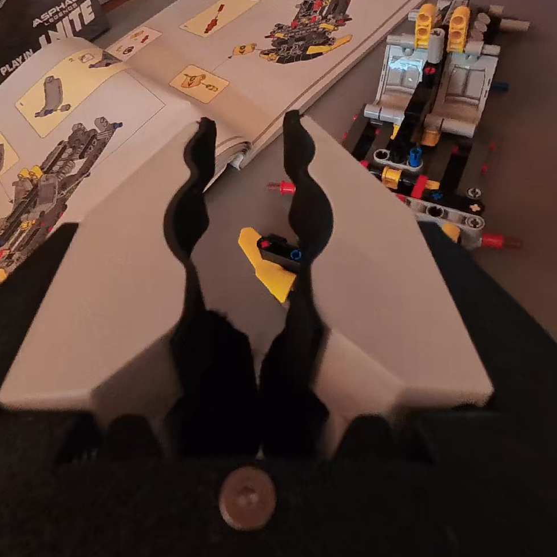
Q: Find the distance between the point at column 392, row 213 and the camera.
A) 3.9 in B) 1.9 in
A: A) 3.9 in
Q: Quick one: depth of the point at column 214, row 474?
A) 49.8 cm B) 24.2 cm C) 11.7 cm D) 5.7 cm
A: D) 5.7 cm
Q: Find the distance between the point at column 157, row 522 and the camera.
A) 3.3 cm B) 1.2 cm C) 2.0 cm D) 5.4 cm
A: D) 5.4 cm
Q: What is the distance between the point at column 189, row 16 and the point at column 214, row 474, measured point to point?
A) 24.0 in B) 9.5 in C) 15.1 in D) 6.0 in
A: C) 15.1 in
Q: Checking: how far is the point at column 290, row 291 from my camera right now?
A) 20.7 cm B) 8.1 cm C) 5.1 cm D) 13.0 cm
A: A) 20.7 cm
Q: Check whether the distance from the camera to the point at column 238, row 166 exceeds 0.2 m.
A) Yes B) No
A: A) Yes
